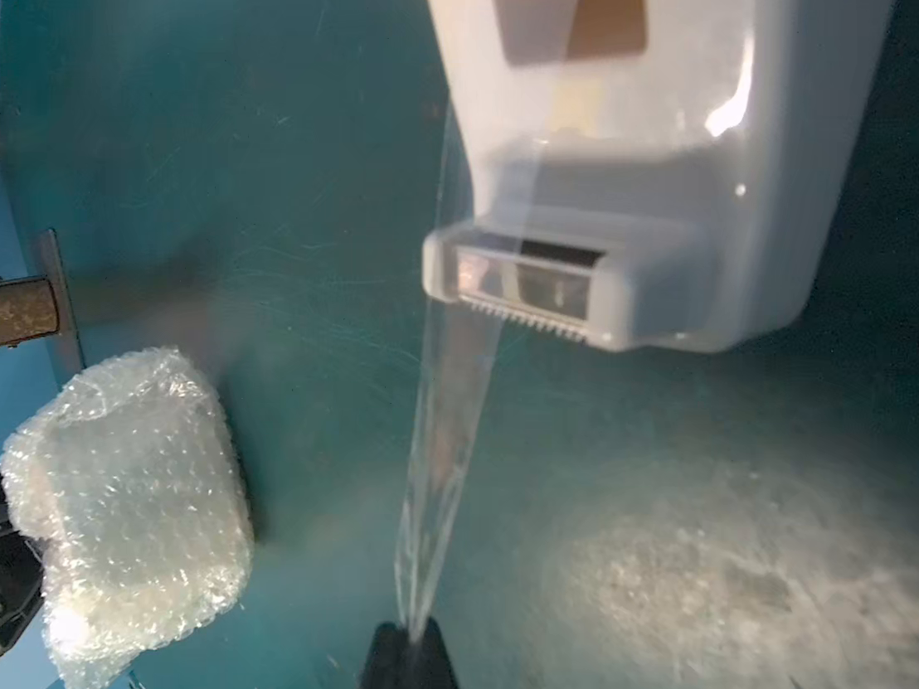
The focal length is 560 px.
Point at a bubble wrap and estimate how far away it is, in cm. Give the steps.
Location: (123, 490)
Opposite edges: (89, 368), (166, 643)
Size in the image = √((166 - 89)² + (643 - 368)²) = 286 px
Actual size ≈ 12.2 cm
Depth = focal length × actual size / size in the image = 560 × 12.2 / 286 = 23.9 cm
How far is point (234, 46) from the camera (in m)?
0.204
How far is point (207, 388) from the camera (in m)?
0.278
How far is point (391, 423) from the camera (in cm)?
17.9
